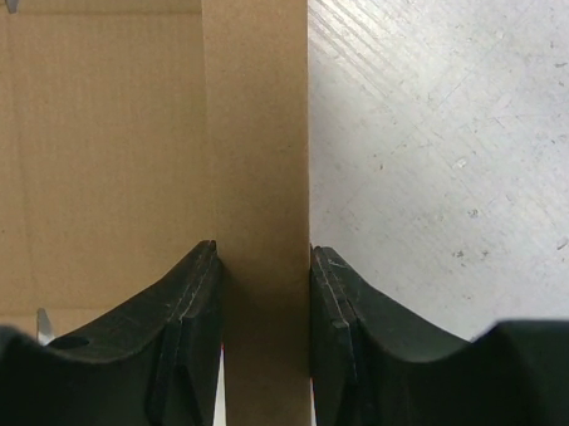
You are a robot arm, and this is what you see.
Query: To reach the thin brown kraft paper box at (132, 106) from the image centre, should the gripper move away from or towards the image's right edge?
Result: Away from
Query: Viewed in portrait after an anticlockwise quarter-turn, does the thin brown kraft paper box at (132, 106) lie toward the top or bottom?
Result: Bottom
